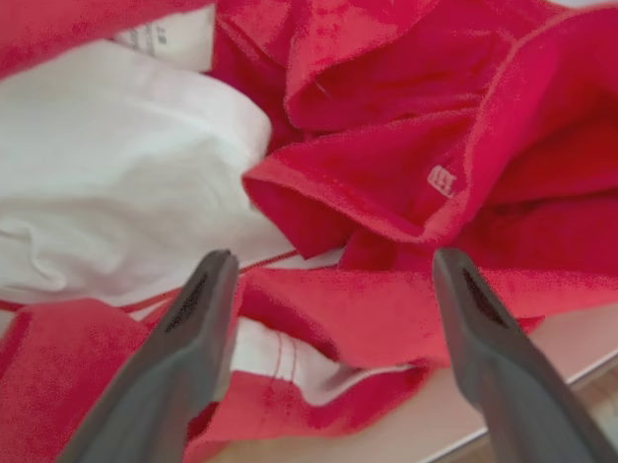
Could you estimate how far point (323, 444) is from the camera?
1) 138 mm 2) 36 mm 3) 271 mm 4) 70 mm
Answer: 1) 138 mm
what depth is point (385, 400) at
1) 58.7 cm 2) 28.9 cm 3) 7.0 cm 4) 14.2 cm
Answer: 4) 14.2 cm
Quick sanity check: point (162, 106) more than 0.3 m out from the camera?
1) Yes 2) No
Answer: 2) No
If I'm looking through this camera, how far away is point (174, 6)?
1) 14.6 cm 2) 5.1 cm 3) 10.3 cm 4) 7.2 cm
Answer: 1) 14.6 cm
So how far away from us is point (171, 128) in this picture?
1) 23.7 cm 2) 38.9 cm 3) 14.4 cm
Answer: 3) 14.4 cm
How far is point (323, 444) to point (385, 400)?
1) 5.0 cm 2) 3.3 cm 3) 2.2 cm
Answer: 3) 2.2 cm
